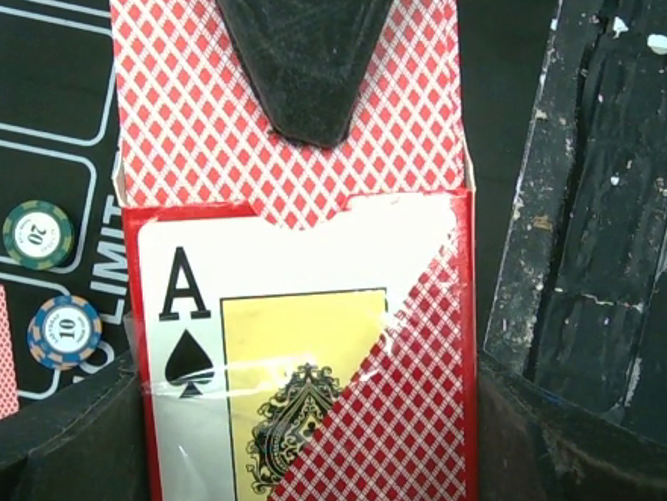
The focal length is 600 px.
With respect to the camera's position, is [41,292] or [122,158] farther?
[41,292]

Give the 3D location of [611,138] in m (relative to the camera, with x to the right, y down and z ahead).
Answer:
(0.178, -0.071, 0.385)

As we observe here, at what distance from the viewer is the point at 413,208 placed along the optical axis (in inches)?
4.35

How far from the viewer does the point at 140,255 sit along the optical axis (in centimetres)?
10.6

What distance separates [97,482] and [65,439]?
0.043 ft

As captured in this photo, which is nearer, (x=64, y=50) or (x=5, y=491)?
(x=5, y=491)

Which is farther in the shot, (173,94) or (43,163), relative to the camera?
(43,163)

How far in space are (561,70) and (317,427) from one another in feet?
1.124

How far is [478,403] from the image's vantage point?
4.47 inches

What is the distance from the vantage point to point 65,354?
345mm

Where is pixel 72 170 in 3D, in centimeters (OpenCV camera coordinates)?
(-15.9, -4.8, 35.9)

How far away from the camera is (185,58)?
108mm

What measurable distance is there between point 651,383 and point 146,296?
0.372m

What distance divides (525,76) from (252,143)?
1.024 ft

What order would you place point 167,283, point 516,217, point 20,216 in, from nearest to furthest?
point 167,283 → point 20,216 → point 516,217

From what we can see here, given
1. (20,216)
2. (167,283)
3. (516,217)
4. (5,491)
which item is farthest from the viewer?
(516,217)

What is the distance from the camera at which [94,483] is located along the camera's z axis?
0.284 ft

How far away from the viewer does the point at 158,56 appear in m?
0.107

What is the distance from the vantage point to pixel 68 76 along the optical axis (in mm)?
359

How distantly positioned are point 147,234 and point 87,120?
0.289m

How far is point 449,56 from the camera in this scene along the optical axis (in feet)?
0.370

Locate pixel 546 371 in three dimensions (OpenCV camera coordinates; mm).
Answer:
(137, 78, 380)

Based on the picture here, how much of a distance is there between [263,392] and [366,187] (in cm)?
4.2
